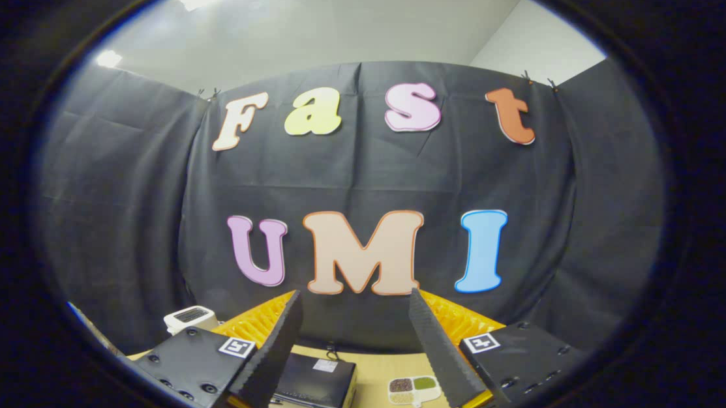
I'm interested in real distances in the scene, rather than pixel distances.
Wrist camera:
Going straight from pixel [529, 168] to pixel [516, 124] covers 19.6 cm.
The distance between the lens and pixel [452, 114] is 63.3 cm.
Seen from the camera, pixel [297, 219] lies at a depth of 68.6 cm.
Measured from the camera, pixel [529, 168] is 57.0 cm away.
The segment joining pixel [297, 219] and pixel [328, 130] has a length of 37.1 cm.
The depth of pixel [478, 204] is 59.8 cm.
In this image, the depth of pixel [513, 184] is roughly 58.0 cm.
